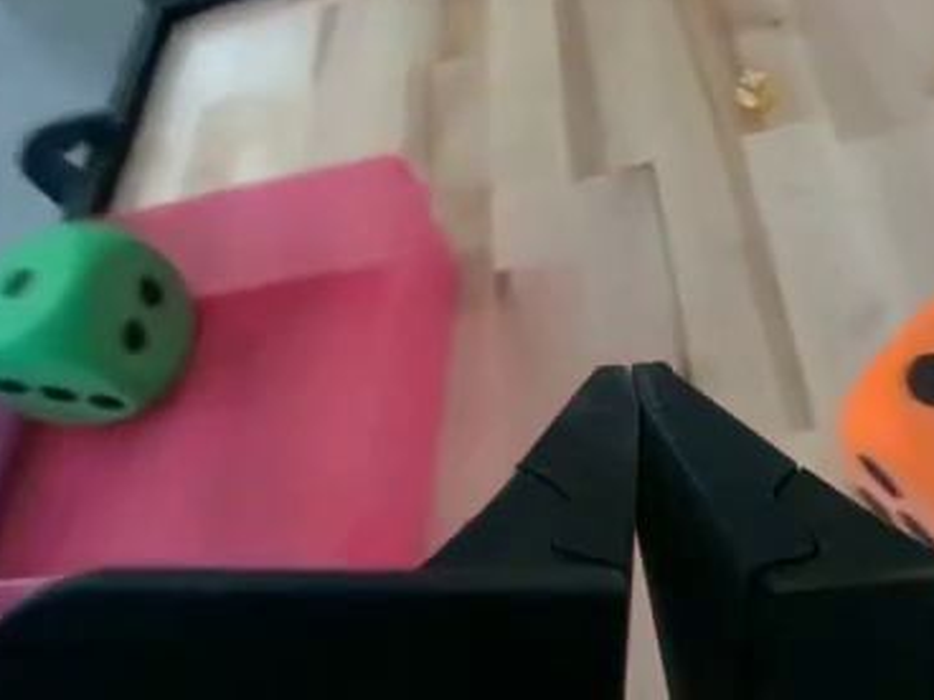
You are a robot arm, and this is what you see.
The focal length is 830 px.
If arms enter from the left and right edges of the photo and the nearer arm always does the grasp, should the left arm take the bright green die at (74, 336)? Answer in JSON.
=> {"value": "yes"}
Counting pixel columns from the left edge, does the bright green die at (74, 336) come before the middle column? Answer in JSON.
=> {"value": "yes"}
